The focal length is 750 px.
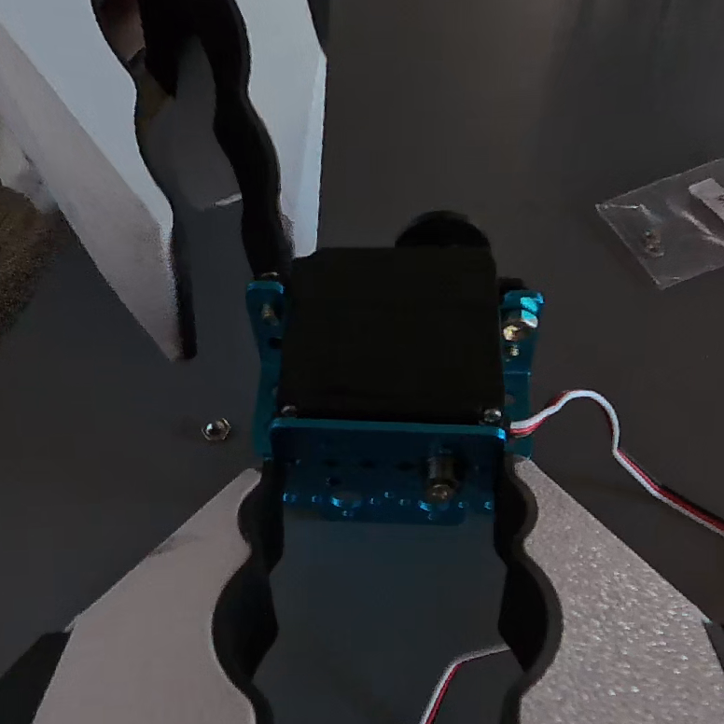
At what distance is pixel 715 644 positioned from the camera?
8.3 centimetres

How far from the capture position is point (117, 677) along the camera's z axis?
0.081m

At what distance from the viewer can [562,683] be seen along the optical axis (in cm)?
7.8

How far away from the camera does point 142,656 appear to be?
0.277ft

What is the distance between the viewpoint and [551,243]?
0.822ft
